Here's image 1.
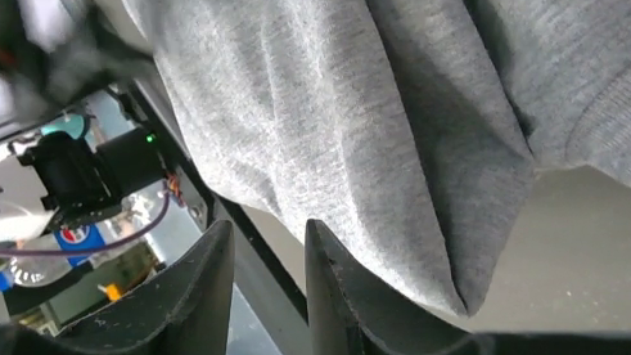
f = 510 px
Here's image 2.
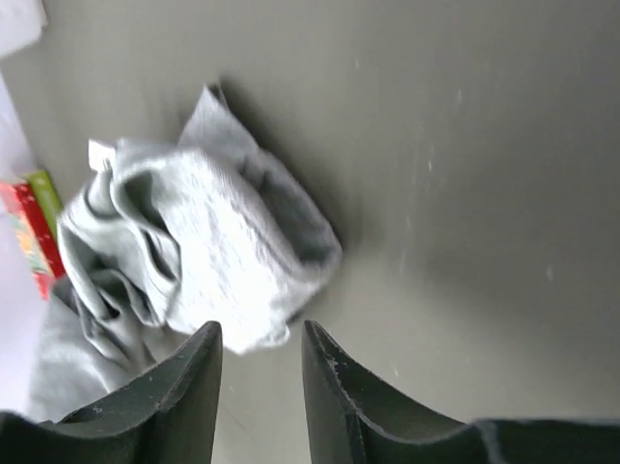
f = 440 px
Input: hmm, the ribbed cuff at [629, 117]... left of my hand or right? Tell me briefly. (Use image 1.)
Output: I'd say right.
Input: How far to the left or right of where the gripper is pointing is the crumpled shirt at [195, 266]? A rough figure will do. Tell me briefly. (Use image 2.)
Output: Just about 0.04 m left.
